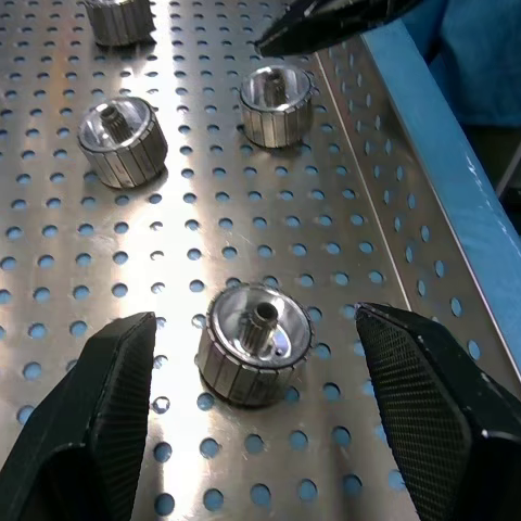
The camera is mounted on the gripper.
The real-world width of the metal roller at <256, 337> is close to 31 mm.
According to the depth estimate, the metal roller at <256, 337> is 129 mm from the camera.
